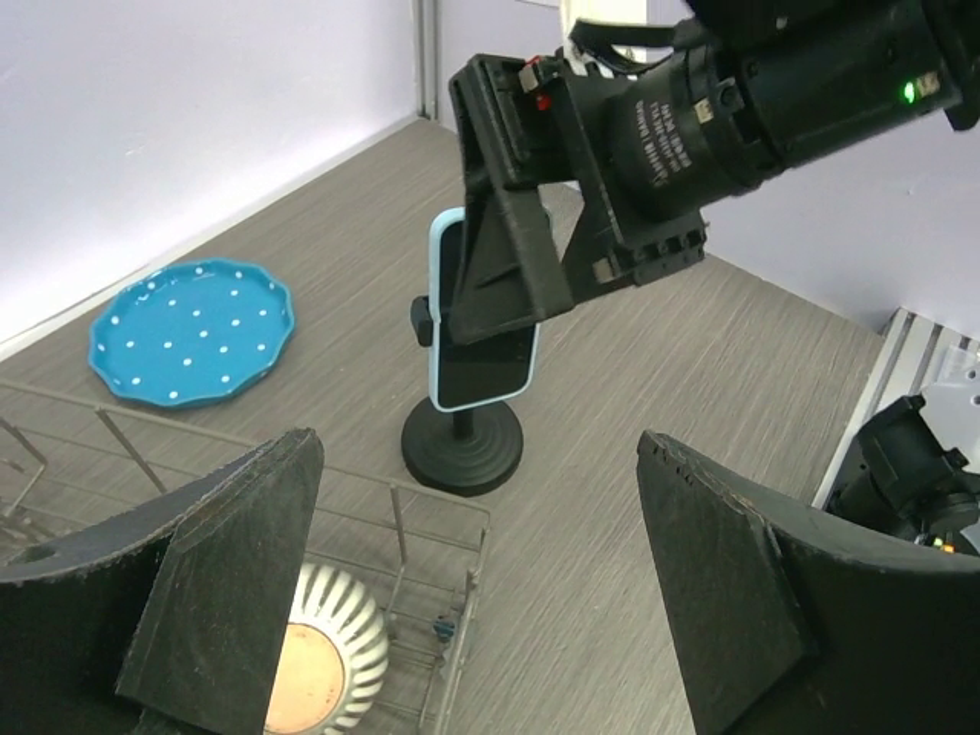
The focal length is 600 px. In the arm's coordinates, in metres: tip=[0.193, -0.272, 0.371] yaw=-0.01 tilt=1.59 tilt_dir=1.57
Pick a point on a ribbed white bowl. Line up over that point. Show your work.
Ribbed white bowl: pixel (316, 676)
Spot straight below the gripper: (461, 729)
Gap right in the picture ≈ -0.080 m
Gap up in the picture ≈ 0.002 m
Picture right, in the arm's axes = (cos(yaw), sin(yaw)) = (cos(-0.01), sin(-0.01)) = (1.000, -0.010)
Picture up, in the arm's axes = (-sin(yaw), cos(yaw)) = (0.010, 1.000)
Move = gap right * picture right + gap up * picture up = -0.080 * (1.000, -0.010) + 0.002 * (0.010, 1.000) = (-0.080, 0.003) m
Target = tip + move = (0.193, -0.272) + (-0.080, 0.003) = (0.113, -0.269) m
Distance to move = sqrt((-0.080)^2 + 0.003^2) = 0.080 m
Lined up before moving (within 0.02 m)? 0.080 >= 0.02, so no
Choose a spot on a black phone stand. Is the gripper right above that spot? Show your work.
Black phone stand: pixel (463, 444)
Spot straight below the gripper: (461, 729)
Gap right in the picture ≈ -0.005 m
Gap up in the picture ≈ 0.219 m
Picture right, in the arm's axes = (cos(yaw), sin(yaw)) = (cos(-0.01), sin(-0.01)) = (1.000, -0.010)
Picture up, in the arm's axes = (-sin(yaw), cos(yaw)) = (0.010, 1.000)
Move = gap right * picture right + gap up * picture up = -0.005 * (1.000, -0.010) + 0.219 * (0.010, 1.000) = (-0.003, 0.219) m
Target = tip + move = (0.193, -0.272) + (-0.003, 0.219) = (0.190, -0.053) m
Distance to move = sqrt((-0.003)^2 + 0.219^2) = 0.219 m
Lined up (within 0.02 m)? 0.219 >= 0.02, so no
